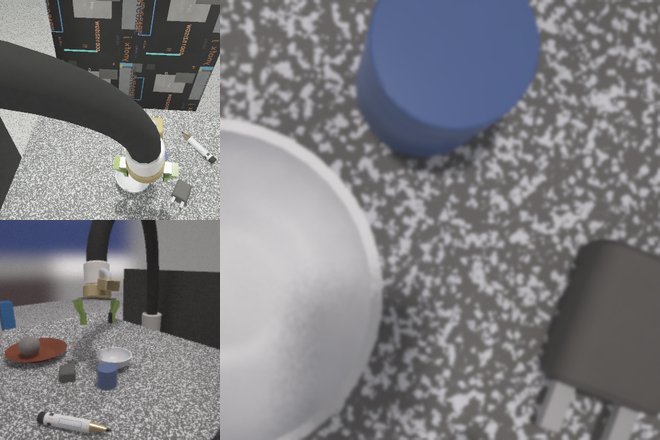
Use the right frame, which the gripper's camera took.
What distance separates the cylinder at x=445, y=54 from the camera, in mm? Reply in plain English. I'd estimate 156 mm.
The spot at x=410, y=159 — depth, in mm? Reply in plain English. 196 mm from the camera.
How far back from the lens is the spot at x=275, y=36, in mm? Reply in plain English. I'd estimate 189 mm.
